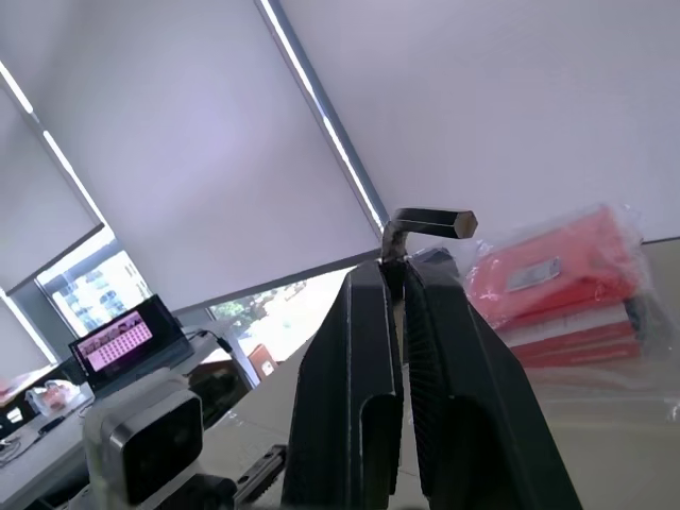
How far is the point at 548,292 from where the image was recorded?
1.421 feet

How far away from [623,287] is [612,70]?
0.293 meters

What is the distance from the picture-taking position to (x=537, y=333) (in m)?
0.420

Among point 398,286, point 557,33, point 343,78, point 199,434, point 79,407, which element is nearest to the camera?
point 398,286

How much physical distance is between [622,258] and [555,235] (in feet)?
0.329

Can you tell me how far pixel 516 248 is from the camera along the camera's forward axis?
565mm

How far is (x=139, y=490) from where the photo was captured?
0.198 m

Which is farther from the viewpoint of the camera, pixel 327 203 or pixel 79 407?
pixel 79 407

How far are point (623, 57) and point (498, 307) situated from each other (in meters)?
0.343

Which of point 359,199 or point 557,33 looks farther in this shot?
point 359,199

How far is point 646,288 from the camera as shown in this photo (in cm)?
42.4

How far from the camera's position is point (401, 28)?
0.663m

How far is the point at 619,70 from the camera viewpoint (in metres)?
0.512

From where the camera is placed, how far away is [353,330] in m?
0.069

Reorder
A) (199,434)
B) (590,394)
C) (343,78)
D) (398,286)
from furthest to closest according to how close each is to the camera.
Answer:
1. (343,78)
2. (590,394)
3. (199,434)
4. (398,286)

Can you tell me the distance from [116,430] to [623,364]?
0.387 m

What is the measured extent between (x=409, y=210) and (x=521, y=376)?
0.045m

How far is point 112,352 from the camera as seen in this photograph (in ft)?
4.147

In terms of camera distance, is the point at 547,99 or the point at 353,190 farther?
the point at 353,190

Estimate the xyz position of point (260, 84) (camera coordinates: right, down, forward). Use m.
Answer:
(-0.156, -0.360, 0.880)

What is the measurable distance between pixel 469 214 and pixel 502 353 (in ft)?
0.107

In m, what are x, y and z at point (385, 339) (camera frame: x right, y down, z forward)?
(0.008, 0.013, 0.067)

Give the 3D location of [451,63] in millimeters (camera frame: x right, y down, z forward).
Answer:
(179, -296, 643)
